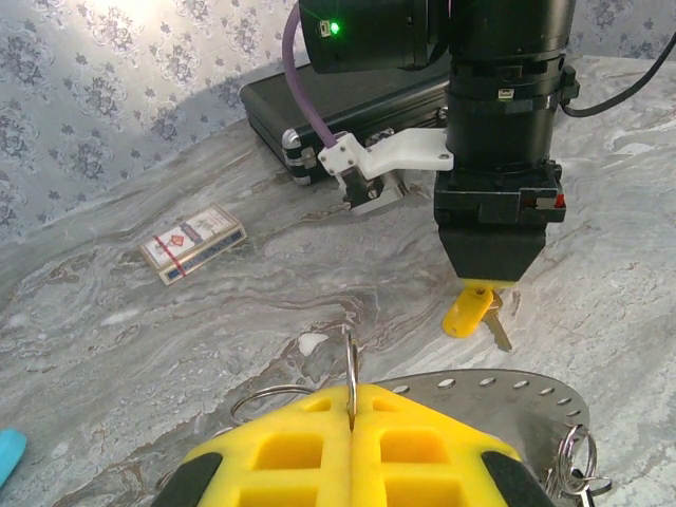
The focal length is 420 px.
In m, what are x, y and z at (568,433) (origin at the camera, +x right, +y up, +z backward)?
(0.072, -0.057, -0.130)

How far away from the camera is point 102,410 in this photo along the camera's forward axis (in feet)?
0.948

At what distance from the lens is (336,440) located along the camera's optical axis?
6.7 cm

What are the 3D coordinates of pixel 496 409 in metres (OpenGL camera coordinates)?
(0.041, -0.041, -0.109)

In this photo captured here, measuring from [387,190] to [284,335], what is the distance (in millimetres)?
134

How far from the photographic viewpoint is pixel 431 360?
0.271 m

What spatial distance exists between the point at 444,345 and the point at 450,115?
0.481 ft

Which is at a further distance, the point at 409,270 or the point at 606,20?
the point at 606,20

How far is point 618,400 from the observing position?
0.230m

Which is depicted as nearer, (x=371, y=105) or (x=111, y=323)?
(x=111, y=323)

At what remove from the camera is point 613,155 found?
0.398 m

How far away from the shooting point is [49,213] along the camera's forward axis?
535 mm

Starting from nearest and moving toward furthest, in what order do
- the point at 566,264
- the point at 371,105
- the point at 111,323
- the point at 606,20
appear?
the point at 566,264 → the point at 111,323 → the point at 371,105 → the point at 606,20

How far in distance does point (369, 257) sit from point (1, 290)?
38.0 centimetres

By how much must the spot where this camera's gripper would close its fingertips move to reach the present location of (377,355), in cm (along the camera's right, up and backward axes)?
(2.2, -3.4, -18.9)

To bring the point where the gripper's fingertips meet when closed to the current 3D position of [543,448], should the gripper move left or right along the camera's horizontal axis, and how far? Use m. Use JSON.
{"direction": "right", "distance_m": 0.063}

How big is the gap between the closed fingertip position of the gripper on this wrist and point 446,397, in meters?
0.025

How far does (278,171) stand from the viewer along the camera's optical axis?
0.497m

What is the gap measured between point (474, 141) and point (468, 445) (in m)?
0.183

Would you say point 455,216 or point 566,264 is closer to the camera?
point 455,216

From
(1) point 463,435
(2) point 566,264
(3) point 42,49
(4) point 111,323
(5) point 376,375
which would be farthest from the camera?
(3) point 42,49

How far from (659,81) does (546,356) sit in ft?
1.416

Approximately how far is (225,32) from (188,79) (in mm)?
92

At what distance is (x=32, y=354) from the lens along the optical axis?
0.344m

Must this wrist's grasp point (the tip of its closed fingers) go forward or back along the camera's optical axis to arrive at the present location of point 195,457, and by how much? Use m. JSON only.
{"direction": "back", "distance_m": 0.030}

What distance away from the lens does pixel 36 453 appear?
27.4 centimetres

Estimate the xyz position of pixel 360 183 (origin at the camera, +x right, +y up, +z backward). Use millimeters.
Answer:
(11, 44, -255)
